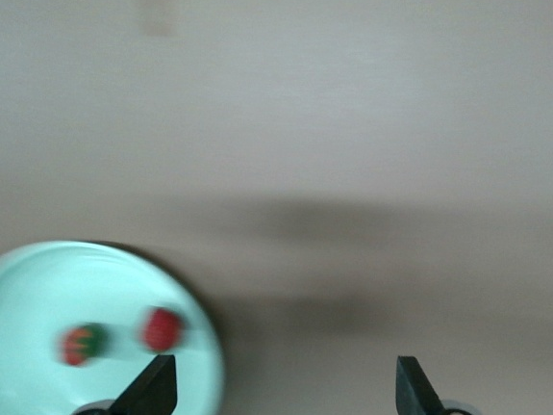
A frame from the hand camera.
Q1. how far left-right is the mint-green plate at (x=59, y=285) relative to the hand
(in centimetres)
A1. 19.3 cm to the left

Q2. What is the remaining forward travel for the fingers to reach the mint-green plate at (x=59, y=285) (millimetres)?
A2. around 133 mm

